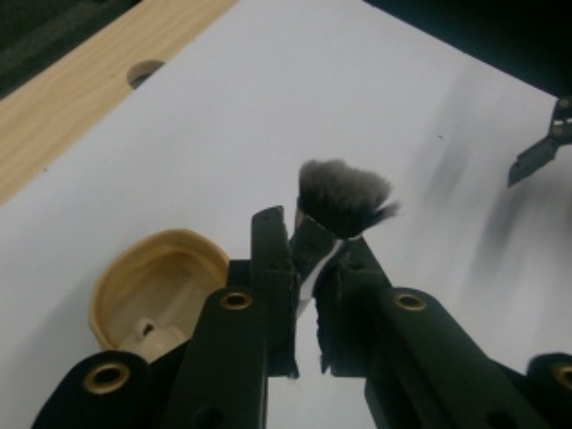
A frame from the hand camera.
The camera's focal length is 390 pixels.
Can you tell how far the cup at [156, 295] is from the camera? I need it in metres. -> 0.256
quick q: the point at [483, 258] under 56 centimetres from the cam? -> yes
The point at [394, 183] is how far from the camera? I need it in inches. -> 14.1
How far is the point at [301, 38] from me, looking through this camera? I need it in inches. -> 16.6
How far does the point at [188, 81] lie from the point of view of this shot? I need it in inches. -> 14.4
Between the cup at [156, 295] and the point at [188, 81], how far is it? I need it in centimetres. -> 21.2
